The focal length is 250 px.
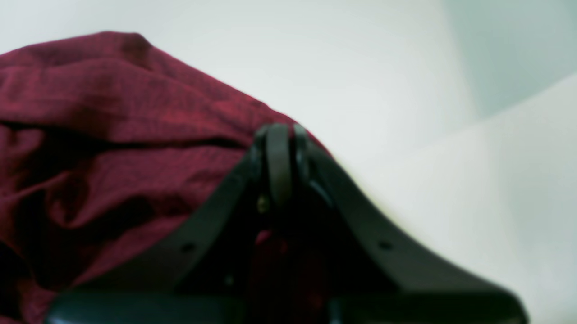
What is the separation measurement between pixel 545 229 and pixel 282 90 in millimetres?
143

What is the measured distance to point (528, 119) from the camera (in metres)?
0.126

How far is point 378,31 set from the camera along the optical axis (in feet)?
0.449

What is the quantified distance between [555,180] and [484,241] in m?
0.049

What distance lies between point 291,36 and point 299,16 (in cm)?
1.4

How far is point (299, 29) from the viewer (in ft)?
0.452

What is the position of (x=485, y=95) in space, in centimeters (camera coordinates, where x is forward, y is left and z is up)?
(12.9, -10.3, 3.5)

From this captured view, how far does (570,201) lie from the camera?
0.116 m

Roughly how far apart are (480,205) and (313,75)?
10.4cm

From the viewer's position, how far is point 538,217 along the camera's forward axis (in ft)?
0.376

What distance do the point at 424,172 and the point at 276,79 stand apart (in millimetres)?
89

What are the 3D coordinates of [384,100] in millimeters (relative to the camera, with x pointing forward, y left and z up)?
(127, -49, 32)

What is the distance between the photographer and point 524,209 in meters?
0.115

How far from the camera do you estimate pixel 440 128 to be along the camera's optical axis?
0.123 meters

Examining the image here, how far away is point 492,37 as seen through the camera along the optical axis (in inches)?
5.47

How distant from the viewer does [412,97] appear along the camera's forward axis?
127mm

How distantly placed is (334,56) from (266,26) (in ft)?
0.139

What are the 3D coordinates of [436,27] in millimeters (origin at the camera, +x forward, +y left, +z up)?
(138, -83, 76)
